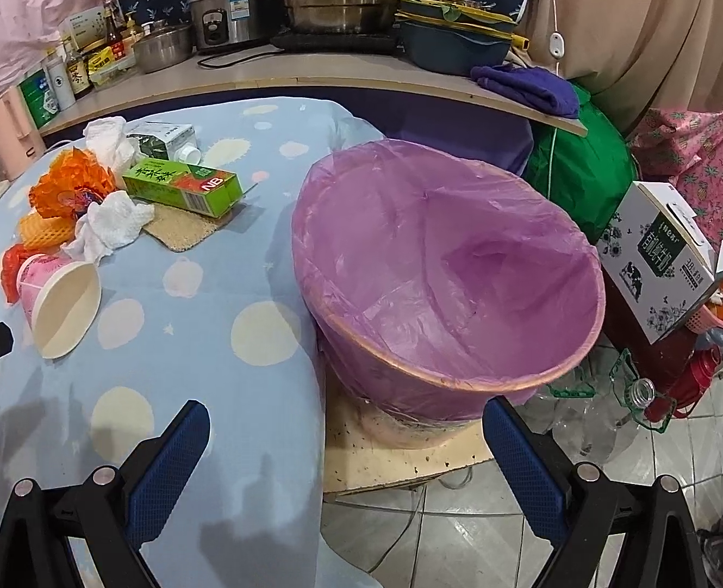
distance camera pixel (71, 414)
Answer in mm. About 160 mm.
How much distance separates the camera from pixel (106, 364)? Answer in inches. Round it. 7 in or so.
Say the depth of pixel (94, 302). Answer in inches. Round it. I'd estimate 8 in.
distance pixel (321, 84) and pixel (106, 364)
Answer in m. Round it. They're about 0.50 m apart.
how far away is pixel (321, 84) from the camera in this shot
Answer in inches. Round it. Estimated at 18 in.
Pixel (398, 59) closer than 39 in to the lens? Yes
